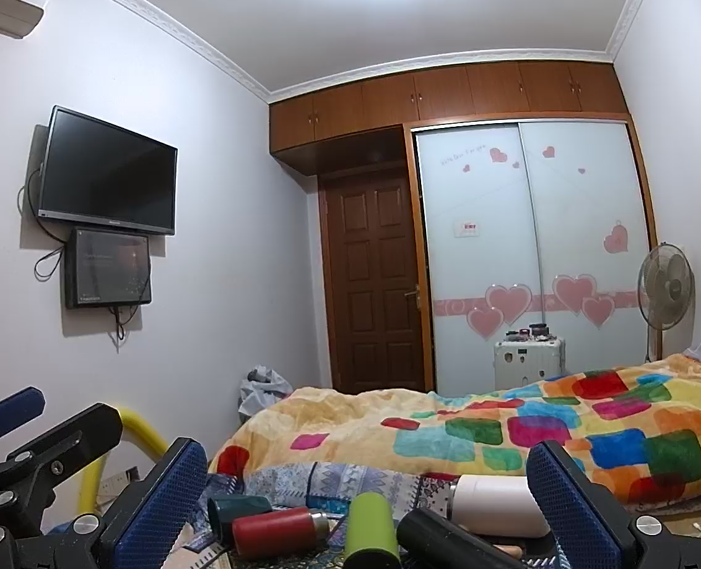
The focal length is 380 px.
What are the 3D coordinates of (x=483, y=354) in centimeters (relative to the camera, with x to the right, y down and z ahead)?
(80.5, 41.1, 218.7)

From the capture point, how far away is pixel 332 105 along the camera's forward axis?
2.557 m

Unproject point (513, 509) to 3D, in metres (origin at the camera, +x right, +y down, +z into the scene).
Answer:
(0.197, 0.266, 0.373)

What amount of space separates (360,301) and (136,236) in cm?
199.2

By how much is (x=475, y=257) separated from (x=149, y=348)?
184.7 cm

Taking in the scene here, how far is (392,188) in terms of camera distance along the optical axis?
3.054 meters

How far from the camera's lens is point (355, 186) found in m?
3.175

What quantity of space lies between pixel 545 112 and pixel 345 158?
1.561 meters

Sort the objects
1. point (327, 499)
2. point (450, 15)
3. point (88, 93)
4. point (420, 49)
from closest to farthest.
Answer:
point (327, 499)
point (88, 93)
point (450, 15)
point (420, 49)

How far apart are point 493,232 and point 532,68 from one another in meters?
1.243

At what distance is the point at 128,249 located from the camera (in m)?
1.360

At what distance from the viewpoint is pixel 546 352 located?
1.711 metres

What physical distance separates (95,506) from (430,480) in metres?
1.237

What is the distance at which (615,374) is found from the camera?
1.003 metres

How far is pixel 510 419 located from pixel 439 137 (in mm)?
1976

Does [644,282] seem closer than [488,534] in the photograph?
No

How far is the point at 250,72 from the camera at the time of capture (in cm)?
234.3

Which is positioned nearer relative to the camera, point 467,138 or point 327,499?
point 327,499

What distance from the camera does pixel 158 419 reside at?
145.9 centimetres

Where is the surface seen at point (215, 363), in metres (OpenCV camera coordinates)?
(-0.716, 0.402, 1.913)

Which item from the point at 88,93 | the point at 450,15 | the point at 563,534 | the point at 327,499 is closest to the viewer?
the point at 563,534

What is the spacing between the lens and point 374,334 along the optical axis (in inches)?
120.33
